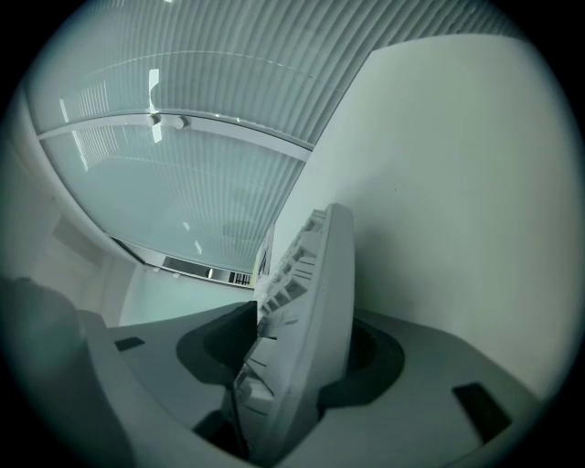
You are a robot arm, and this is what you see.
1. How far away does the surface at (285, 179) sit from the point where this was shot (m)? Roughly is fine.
0.41 m
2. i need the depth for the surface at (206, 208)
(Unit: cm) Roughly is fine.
51 cm
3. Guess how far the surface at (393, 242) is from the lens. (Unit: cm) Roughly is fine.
9 cm
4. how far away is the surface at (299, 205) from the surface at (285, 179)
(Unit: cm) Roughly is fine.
16 cm
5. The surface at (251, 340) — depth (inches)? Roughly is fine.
3 in
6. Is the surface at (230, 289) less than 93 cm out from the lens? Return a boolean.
false
